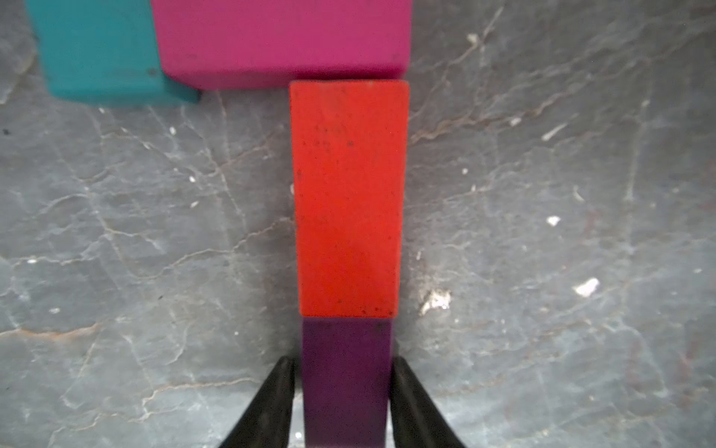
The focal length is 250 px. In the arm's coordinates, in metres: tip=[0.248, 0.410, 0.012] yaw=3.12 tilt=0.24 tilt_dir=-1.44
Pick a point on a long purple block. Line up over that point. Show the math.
Long purple block: pixel (347, 380)
Where the gripper would land: (348, 367)
Gap right in the image ≈ 0.000 m
Gap up in the image ≈ 0.008 m, ignoring height (the point only appears below the landing spot because of the viewpoint)
Image right, in the arm's axes = (cos(yaw), sin(yaw)) = (cos(3.12), sin(3.12)) = (-1.000, 0.022)
Image up, in the arm's axes = (-sin(yaw), cos(yaw)) = (-0.022, -1.000)
Move = gap right × image right + gap up × image up = 0.000 × (-1.000, 0.022) + 0.008 × (-0.022, -1.000) = (0.000, -0.008) m
New position = tip + move = (0.248, 0.410) + (0.000, -0.008) = (0.248, 0.402) m
Distance to move = √(0.000² + (-0.008)²) = 0.008 m
Lined up before the move (within 0.02 m)? 0.008 < 0.02, so yes
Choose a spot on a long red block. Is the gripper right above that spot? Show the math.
Long red block: pixel (347, 198)
Where the gripper would land: (348, 367)
Gap right in the image ≈ 0.000 m
Gap up in the image ≈ 0.062 m
Image right, in the arm's axes = (cos(yaw), sin(yaw)) = (cos(3.12), sin(3.12)) = (-1.000, 0.022)
Image up, in the arm's axes = (-sin(yaw), cos(yaw)) = (-0.022, -1.000)
Move = gap right × image right + gap up × image up = 0.000 × (-1.000, 0.022) + 0.062 × (-0.022, -1.000) = (-0.001, -0.062) m
New position = tip + move = (0.248, 0.410) + (-0.001, -0.062) = (0.247, 0.348) m
Distance to move = √((-0.001)² + (-0.062)²) = 0.062 m
Lined up (within 0.02 m)? 0.062 ≥ 0.02, so no
